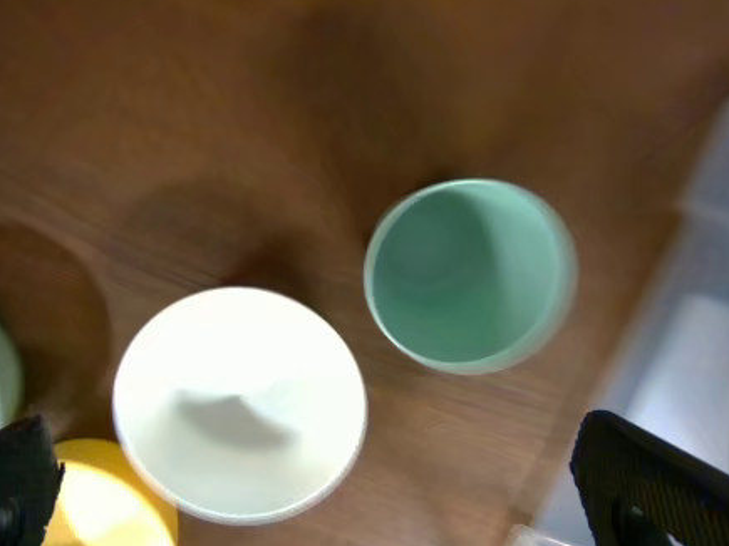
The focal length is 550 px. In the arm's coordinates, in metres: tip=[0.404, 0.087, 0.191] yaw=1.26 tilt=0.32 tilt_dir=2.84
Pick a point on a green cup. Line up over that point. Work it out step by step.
Green cup: pixel (471, 260)
Where the gripper would land: (320, 260)
Offset right in the picture ≈ 0.078 m
Offset up in the picture ≈ 0.004 m
Picture right, in the arm's axes = (cos(yaw), sin(yaw)) = (cos(1.26), sin(1.26)) = (0.306, 0.952)
Picture up, in the arm's axes = (-sin(yaw), cos(yaw)) = (-0.952, 0.306)
Move = offset right × picture right + offset up × picture up = 0.078 × (0.306, 0.952) + 0.004 × (-0.952, 0.306) = (0.020, 0.075) m
Target = tip + move = (0.404, 0.087) + (0.020, 0.075) = (0.424, 0.162) m
Distance to move = √(0.020² + 0.075²) = 0.078 m
Lined up before the move (within 0.02 m)? 0.078 ≥ 0.02, so no
